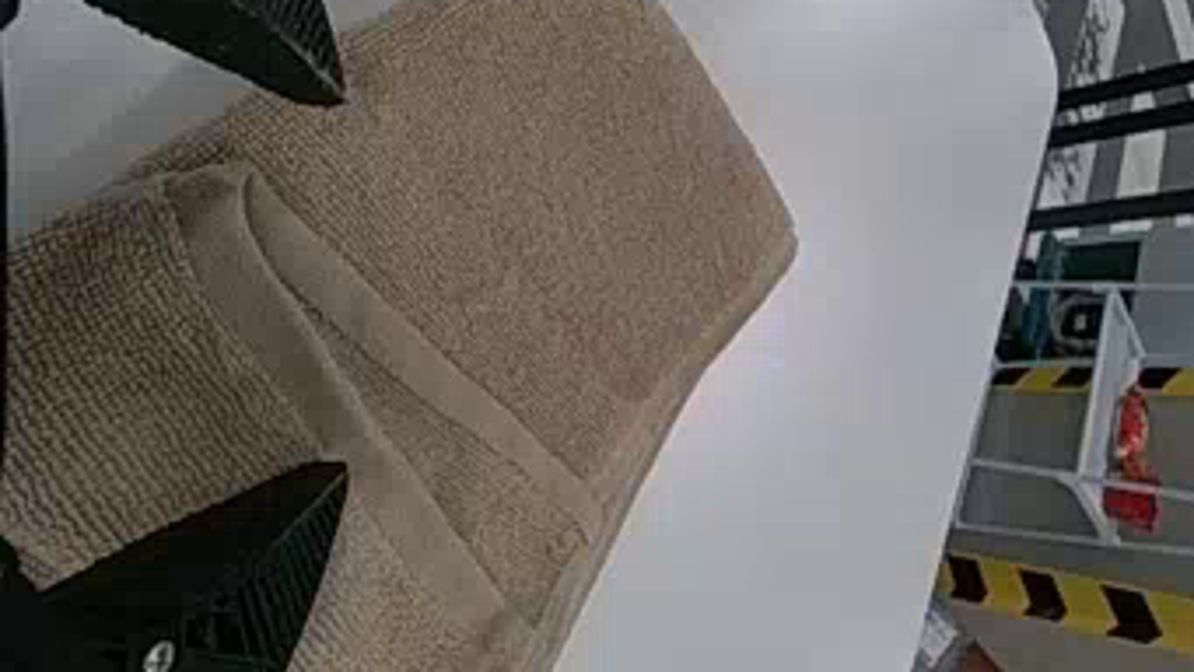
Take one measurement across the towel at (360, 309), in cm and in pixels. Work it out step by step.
Actual span ≈ 18.2 cm
Endpoints: (230, 112), (570, 626)
Span in pixels = √((570 - 230)² + (626 - 112)²) = 616 px
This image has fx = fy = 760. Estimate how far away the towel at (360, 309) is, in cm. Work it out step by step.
Depth = focal length · actual span / span in pixels = 760 · 18.2 / 616 = 22.5 cm
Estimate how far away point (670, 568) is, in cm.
30.9
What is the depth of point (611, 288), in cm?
26.7
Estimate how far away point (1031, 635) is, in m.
2.031
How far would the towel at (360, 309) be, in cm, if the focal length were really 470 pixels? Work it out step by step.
Depth = focal length · actual span / span in pixels = 470 · 18.2 / 616 = 13.9 cm
